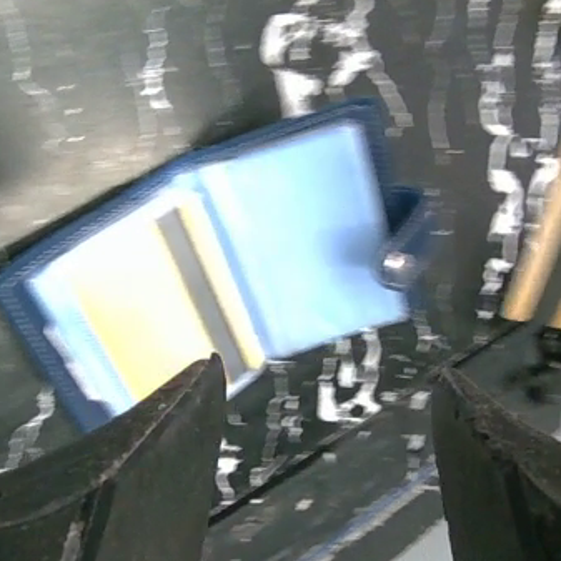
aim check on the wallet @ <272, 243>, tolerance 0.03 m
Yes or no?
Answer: No.
